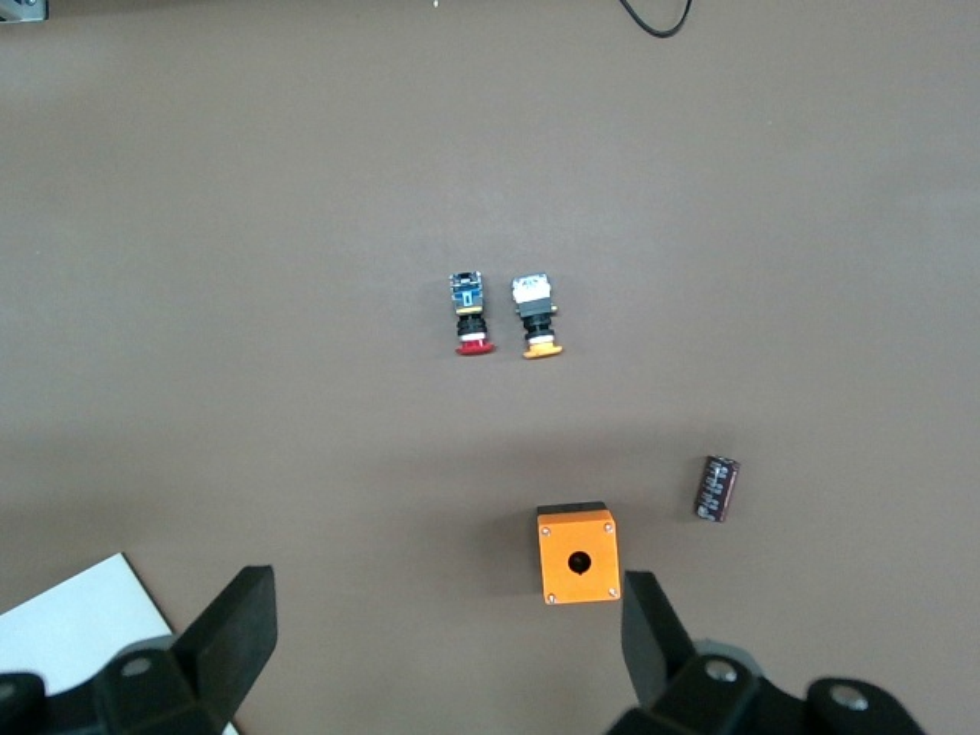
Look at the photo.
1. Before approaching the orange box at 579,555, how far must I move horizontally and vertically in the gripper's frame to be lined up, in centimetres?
It's 9.8 centimetres to the right and 16.7 centimetres down.
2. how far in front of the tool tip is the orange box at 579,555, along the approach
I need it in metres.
Roughly 0.393 metres ahead of the tips.
